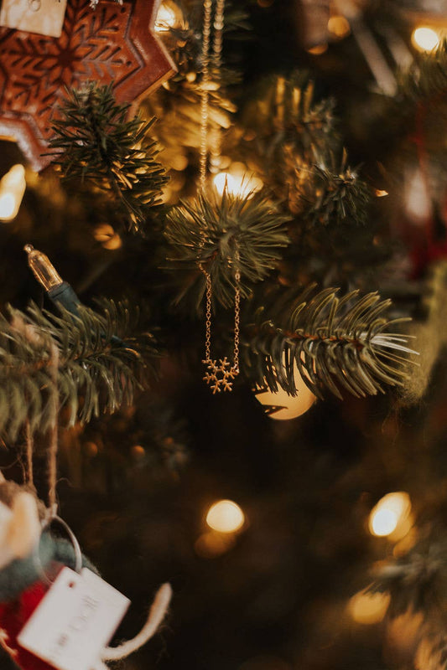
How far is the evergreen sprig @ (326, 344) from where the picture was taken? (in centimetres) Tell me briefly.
Its depth is about 22.5 centimetres.
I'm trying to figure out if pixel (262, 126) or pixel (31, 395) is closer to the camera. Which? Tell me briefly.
I'd say pixel (31, 395).
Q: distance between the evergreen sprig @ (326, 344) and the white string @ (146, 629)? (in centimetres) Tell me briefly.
Approximately 12.6 centimetres.
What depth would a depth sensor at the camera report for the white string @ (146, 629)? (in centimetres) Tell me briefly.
Roughly 26.3 centimetres from the viewpoint.
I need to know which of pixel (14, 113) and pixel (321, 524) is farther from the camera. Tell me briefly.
That's pixel (321, 524).
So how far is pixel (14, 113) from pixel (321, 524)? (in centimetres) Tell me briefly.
19.1 centimetres
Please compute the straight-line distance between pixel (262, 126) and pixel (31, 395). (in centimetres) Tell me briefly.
roughly 14.2 centimetres
